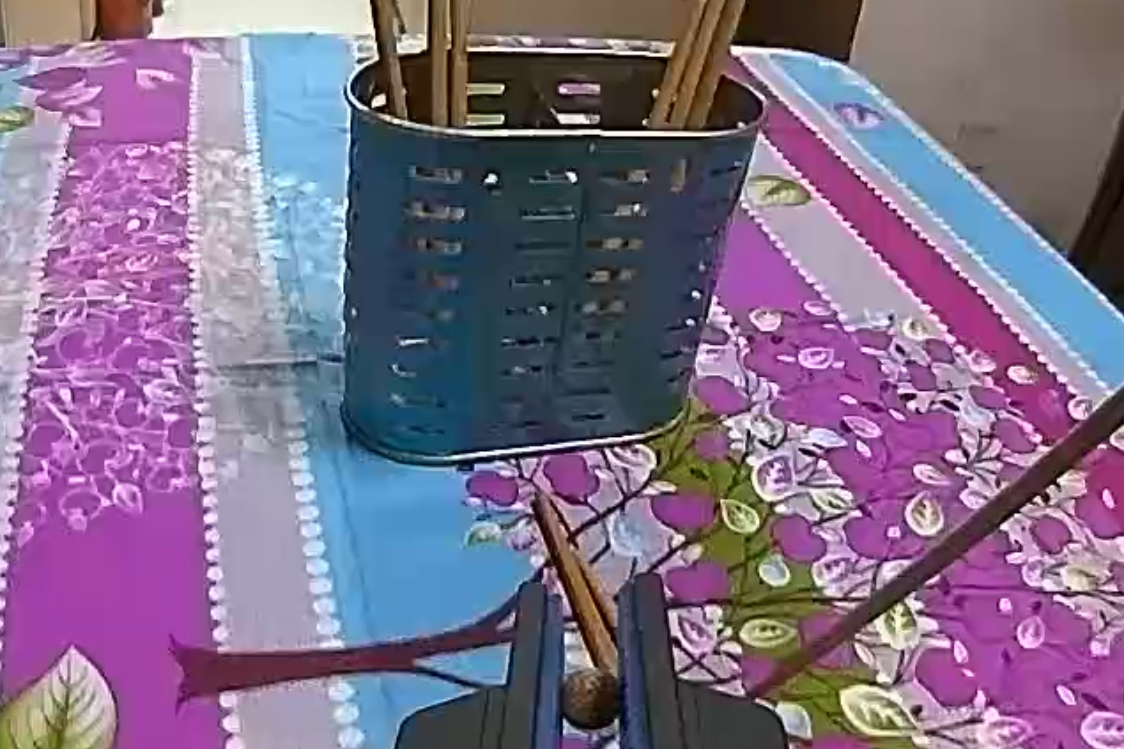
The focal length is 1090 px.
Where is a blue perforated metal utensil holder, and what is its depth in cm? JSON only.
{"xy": [531, 248], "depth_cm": 37.9}
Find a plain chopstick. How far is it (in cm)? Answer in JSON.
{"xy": [393, 80], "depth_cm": 38.4}
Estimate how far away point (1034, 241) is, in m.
0.672
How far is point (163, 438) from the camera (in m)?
0.410
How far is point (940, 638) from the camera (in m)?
0.382
